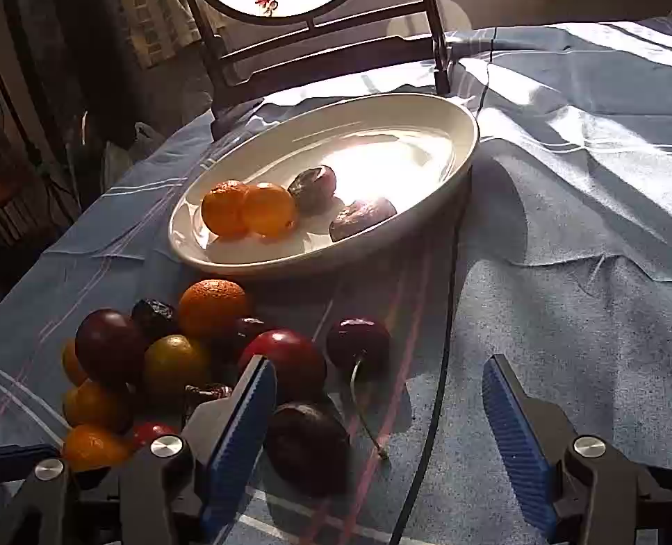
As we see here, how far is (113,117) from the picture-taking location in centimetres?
150.8

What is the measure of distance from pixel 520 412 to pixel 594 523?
38 mm

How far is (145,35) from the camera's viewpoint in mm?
1121

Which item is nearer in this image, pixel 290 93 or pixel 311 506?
pixel 311 506

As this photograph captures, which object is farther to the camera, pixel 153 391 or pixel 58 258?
pixel 58 258

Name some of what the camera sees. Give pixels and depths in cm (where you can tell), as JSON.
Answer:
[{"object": "dark fruit", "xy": [308, 446], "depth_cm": 15.3}, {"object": "white plate", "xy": [447, 128], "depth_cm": 33.0}, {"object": "black cable", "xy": [438, 406]}, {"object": "blue striped cloth", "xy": [656, 234], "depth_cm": 19.5}]

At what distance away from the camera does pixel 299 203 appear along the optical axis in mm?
313

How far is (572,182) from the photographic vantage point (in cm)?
25.5

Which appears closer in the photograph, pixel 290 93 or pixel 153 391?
pixel 153 391

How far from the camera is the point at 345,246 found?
22.8 cm

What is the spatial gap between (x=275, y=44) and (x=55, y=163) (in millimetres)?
1800

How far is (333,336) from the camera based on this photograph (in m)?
0.197

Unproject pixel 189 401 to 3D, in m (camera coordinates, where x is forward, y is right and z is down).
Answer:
(0.194, -0.072, 0.063)

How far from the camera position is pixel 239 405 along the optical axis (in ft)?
0.322

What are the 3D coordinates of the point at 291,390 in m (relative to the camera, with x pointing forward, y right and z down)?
(0.176, -0.019, 0.050)

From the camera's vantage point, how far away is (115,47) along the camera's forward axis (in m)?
1.411

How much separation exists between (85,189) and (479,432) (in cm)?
197.8

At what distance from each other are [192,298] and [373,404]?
114 millimetres
